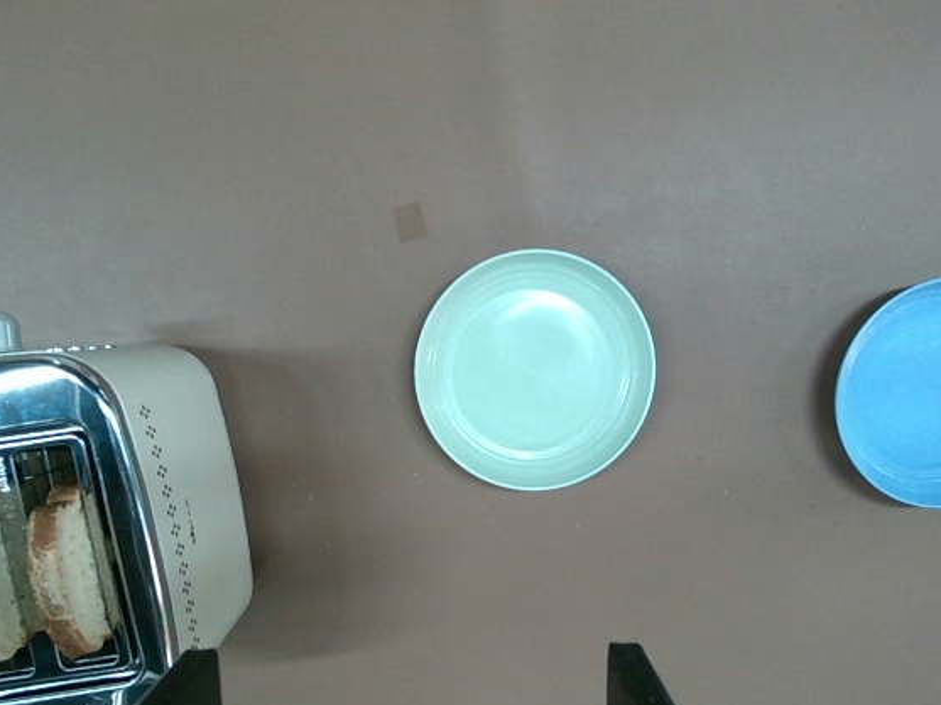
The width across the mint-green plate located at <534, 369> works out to 20.1 centimetres.
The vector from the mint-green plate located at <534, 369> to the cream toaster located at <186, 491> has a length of 28.8 centimetres.
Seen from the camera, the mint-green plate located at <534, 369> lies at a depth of 55.7 centimetres.
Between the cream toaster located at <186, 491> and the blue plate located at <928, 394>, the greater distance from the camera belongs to the blue plate.
